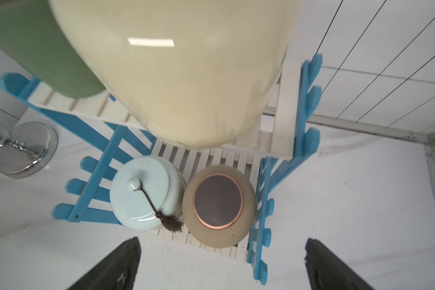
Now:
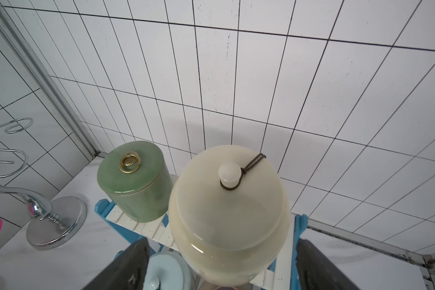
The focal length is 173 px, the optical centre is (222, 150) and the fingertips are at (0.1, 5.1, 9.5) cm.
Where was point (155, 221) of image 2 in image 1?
[98, 96]
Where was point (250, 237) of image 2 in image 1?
out of view
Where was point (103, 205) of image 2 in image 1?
[18, 83]
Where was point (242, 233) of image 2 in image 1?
out of view
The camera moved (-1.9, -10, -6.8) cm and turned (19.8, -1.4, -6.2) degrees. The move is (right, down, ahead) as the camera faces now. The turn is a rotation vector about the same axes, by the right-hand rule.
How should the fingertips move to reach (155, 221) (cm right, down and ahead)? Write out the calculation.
Match in image 1: (98, 96)
Lens distortion: small, but non-square pixels can throw off triangulation
Depth ~ 26.2 cm
Right of the camera ~ -10.1 cm
Down from the camera ~ 9.9 cm
Offset = (right, down, depth) - fingertips = (-10.1, 9.9, 26.2) - (0.1, 5.1, 9.5) = (-10.2, 4.8, 16.7) cm
Would the fingertips close on that exact spot? no
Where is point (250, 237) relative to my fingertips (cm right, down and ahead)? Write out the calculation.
Match in image 1: out of view, so can't triangulate
Depth ~ 13.7 cm
Right of the camera ~ 2.2 cm
Down from the camera ~ 6.4 cm
Offset = (right, down, depth) - fingertips = (2.2, 6.4, 13.7) - (0.1, 5.1, 9.5) = (2.1, 1.3, 4.2) cm
Would the fingertips close on that exact spot? no
